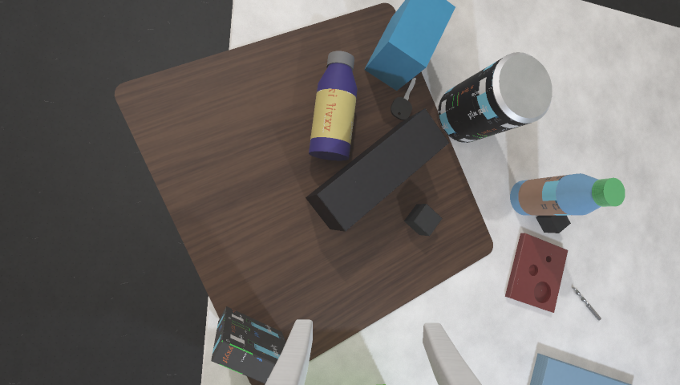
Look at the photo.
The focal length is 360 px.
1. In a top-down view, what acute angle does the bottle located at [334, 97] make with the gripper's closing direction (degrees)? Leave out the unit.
84
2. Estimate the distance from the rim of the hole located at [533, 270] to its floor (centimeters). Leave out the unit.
0.5
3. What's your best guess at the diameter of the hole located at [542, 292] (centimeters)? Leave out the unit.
2.8
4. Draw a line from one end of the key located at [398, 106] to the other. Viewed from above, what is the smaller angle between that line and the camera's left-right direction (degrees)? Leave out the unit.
64
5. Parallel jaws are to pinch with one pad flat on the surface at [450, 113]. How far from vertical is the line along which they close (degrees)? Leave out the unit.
90
